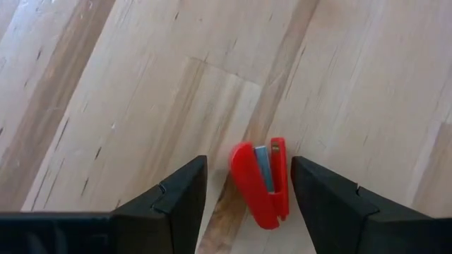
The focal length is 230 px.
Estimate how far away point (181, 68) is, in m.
0.122
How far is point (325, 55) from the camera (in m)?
0.128
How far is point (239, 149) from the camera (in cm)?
10.4
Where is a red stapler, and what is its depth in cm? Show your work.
Pixel: (259, 175)
Endpoints: (257, 147), (262, 227)
Apparent span = sqrt((262 - 257)**2 + (227 - 147)**2) = 80 px
Physical span ~ 3.7 cm
Depth = focal length * physical span / apparent span = 230 * 3.7 / 80 = 10.6 cm
